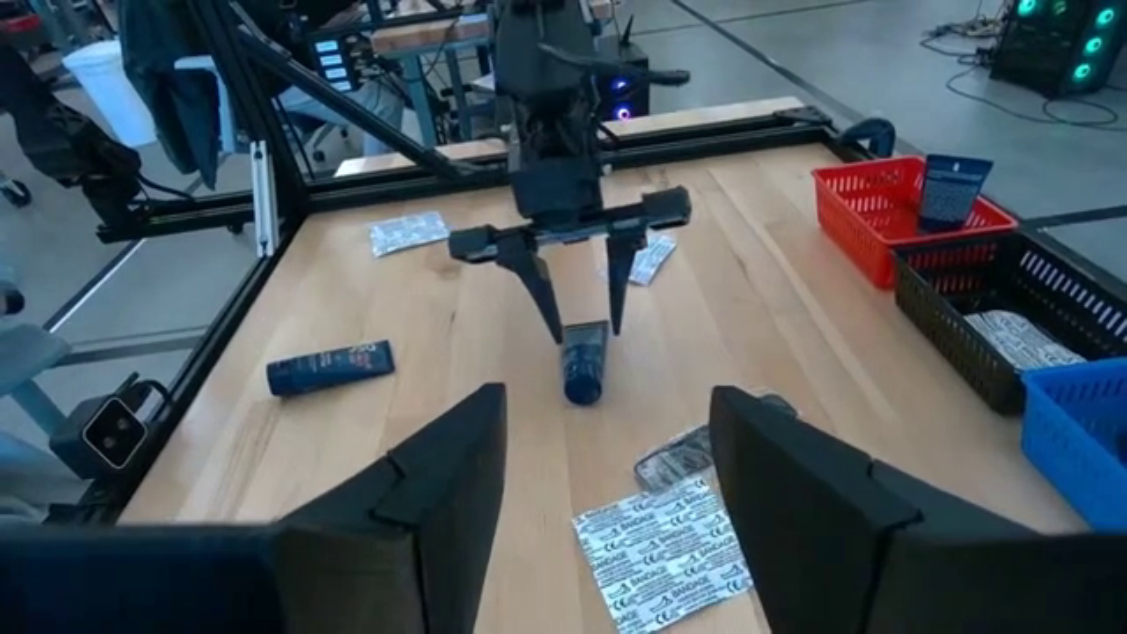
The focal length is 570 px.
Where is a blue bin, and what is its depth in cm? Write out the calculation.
Pixel: (1075, 434)
Endpoints: (1074, 365), (1074, 506)
Size in the image = 506 - 365 = 141 px
Physical size ≈ 8.1 cm
Distance from the camera = focal length · physical size / size in the image = 570 · 8.1 / 141 = 32.7 cm
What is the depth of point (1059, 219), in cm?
195.3
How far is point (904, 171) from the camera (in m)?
0.587
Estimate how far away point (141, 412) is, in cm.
46.1
